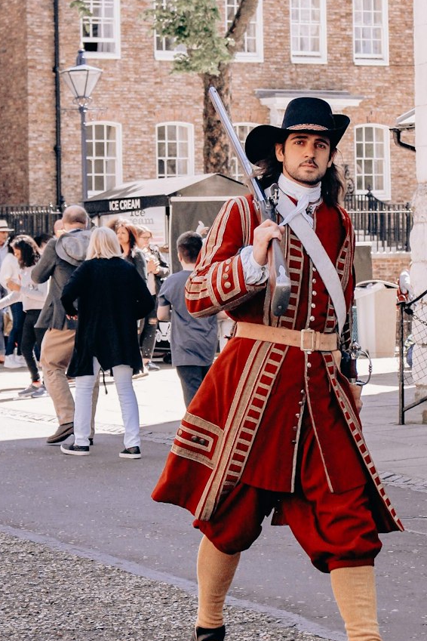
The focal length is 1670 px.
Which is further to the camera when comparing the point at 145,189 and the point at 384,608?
the point at 145,189

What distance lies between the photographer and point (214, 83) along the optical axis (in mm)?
31425

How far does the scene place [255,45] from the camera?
40634 mm

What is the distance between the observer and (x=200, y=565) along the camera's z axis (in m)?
5.87

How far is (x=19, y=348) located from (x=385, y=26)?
71.1 feet

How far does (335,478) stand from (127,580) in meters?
2.44

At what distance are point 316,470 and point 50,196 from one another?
32802mm

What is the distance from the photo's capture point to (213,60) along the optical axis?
96.9ft

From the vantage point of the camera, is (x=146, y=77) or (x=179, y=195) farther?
(x=146, y=77)

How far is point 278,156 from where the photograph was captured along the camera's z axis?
5.82 m

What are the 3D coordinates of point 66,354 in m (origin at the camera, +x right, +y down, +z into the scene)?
(-1.20, 0.28, 13.71)

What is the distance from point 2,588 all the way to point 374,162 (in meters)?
34.8

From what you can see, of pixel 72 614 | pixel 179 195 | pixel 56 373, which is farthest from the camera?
pixel 179 195

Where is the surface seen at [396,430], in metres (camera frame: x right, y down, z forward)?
(1.57, 0.94, 14.33)

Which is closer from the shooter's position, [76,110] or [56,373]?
[56,373]

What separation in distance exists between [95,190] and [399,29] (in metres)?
9.14

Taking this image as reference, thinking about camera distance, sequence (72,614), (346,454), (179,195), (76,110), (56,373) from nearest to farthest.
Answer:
1. (346,454)
2. (72,614)
3. (56,373)
4. (179,195)
5. (76,110)

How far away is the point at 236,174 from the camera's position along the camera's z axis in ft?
116

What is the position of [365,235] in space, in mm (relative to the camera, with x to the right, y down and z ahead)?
(3186, -1785, 34933)

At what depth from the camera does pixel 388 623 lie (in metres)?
6.83

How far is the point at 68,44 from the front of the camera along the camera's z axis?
1501 inches

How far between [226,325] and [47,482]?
10086 millimetres

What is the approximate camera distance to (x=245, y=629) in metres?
6.66
